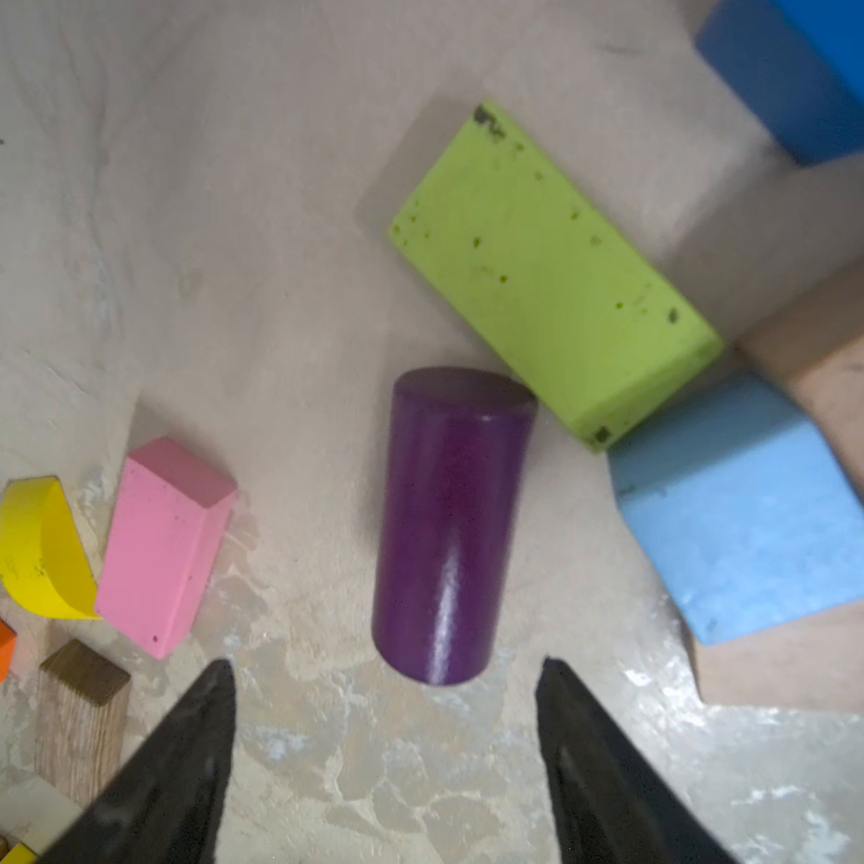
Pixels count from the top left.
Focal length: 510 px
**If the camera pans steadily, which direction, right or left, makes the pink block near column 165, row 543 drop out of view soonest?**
Right

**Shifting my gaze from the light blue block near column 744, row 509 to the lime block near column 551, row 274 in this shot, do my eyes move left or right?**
Left

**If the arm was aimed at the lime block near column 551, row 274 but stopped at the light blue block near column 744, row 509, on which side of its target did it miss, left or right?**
Right

